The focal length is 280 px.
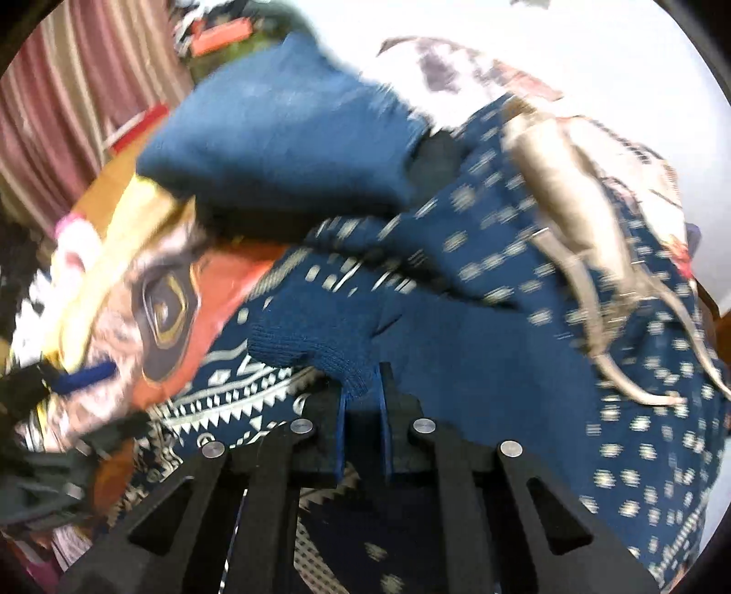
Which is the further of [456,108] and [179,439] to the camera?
[456,108]

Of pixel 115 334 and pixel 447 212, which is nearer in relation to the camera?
pixel 447 212

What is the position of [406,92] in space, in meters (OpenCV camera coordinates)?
(0.077, -0.323, 0.341)

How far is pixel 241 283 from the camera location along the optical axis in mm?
254

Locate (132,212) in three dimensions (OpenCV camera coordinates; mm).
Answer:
(-291, -117, 266)

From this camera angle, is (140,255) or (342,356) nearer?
(342,356)

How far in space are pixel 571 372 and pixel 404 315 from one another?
0.335 ft

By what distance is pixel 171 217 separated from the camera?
0.279 m

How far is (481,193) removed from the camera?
0.545ft

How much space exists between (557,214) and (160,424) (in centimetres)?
31.0

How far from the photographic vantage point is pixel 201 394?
0.514 feet

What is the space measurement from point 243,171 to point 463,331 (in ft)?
0.599

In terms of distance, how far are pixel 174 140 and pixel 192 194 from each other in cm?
5.9

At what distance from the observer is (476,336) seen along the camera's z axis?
0.136 m

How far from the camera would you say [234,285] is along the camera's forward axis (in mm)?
253

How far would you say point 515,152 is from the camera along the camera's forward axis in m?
0.173

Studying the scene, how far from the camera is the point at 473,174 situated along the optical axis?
172mm

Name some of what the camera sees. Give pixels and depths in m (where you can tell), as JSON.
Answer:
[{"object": "hoodie", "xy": [570, 329], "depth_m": 0.135}, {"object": "striped curtain", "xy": [68, 92]}]
